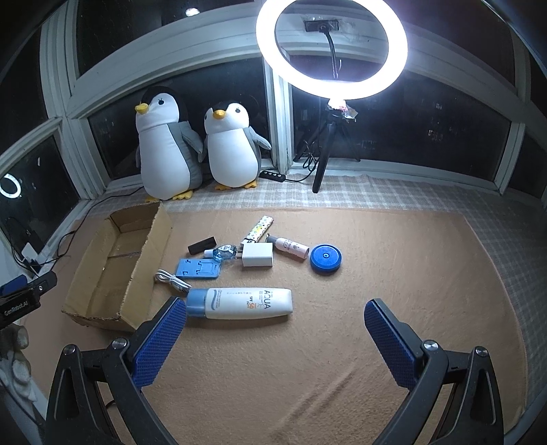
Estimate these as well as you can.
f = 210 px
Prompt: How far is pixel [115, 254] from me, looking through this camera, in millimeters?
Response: ~364 millimeters

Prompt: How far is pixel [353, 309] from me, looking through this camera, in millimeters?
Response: ~268 millimeters

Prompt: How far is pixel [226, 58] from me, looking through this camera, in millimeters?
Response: ~350 millimeters

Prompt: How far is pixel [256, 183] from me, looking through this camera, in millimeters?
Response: ~518 millimeters

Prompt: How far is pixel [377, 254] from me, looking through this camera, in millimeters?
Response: ~333 millimeters

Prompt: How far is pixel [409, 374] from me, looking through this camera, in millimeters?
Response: ~54 millimeters

